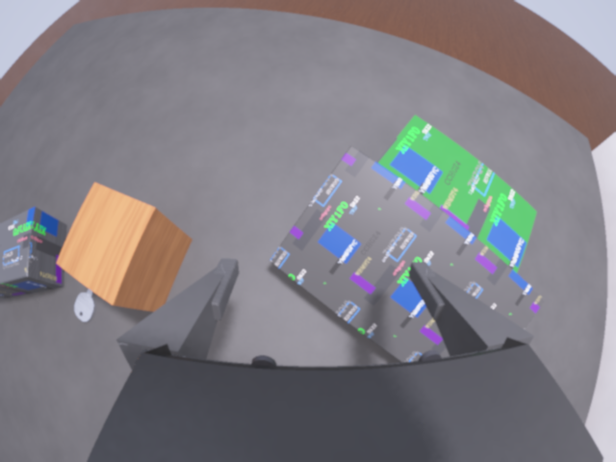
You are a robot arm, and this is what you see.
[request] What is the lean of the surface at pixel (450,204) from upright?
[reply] About 90 deg
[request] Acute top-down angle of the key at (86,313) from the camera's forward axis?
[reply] About 21 deg
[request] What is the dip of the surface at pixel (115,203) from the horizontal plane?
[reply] About 0 deg
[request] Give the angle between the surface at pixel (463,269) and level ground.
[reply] About 23 deg
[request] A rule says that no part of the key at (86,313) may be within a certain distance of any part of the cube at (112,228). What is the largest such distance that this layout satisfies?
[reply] About 0.6 cm
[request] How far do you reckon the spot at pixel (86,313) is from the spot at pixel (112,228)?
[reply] About 9.5 cm
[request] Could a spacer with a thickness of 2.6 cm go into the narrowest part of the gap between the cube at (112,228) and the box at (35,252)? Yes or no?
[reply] Yes
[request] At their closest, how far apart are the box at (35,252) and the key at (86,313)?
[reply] About 2.3 cm
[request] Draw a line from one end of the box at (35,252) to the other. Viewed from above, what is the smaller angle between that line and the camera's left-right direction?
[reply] About 13 deg
